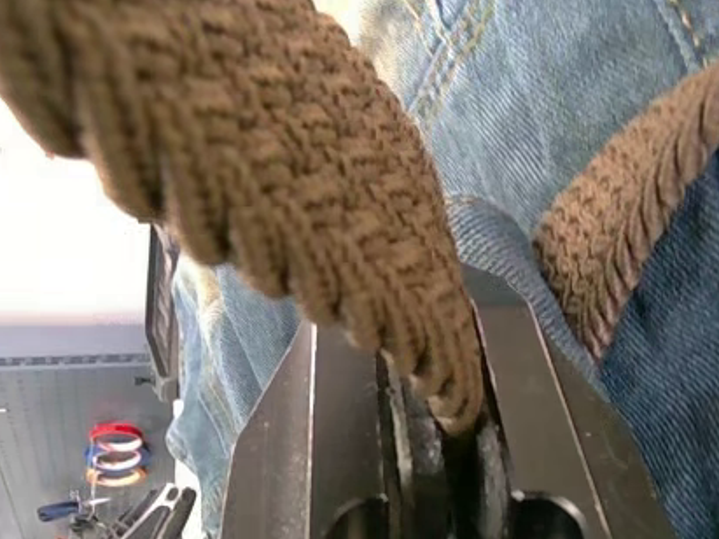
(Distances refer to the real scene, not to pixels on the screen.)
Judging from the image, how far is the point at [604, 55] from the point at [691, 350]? 4.9cm
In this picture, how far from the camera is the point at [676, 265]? 9.1cm
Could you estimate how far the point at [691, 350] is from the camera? 9.2cm
